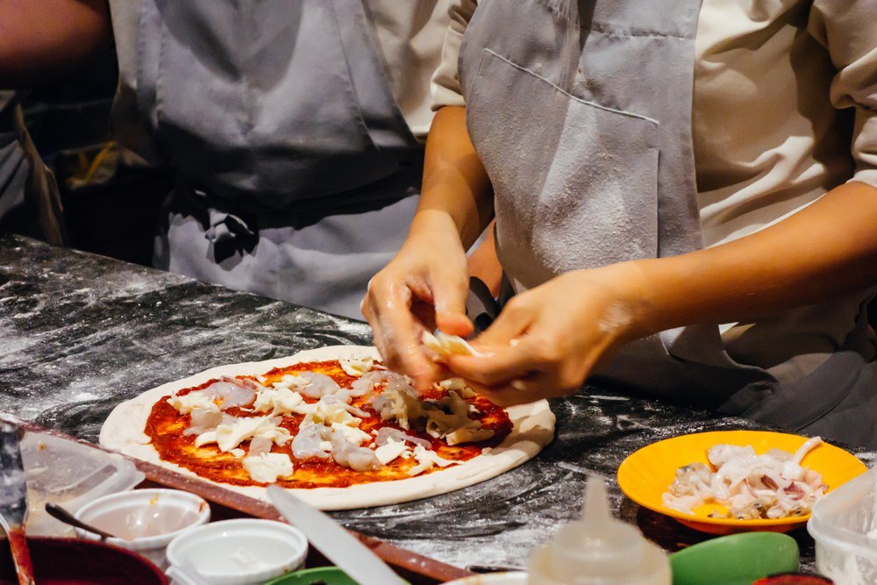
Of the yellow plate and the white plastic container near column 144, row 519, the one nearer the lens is the white plastic container.
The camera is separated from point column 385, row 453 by 43.9 inches.
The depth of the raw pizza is 44.5 inches.
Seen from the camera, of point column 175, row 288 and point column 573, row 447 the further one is point column 175, row 288.
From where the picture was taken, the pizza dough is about 41.1 inches away.
